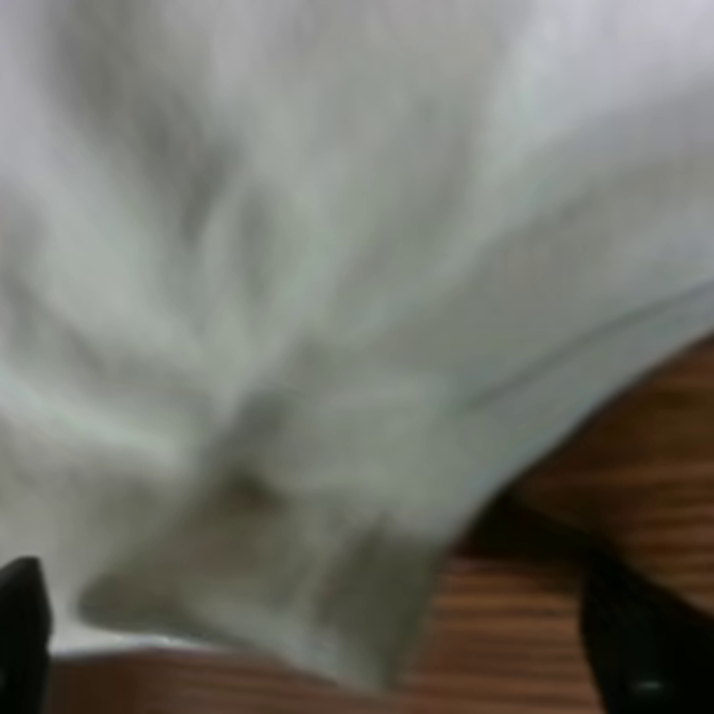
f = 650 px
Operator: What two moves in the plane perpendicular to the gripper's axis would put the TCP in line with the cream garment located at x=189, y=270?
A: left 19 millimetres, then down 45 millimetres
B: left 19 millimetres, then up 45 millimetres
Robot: B
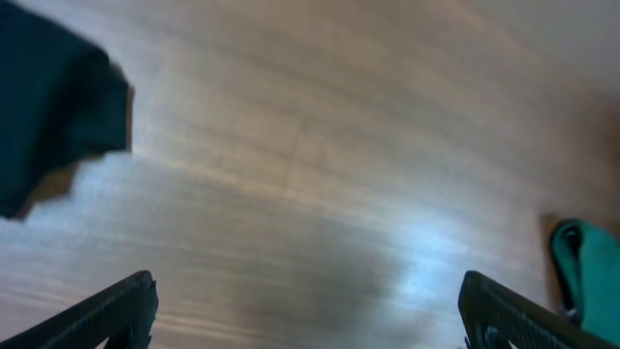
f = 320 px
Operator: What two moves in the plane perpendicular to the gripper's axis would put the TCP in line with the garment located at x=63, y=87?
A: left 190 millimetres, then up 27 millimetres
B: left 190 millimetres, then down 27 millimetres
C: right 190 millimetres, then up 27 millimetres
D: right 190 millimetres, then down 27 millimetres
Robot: A
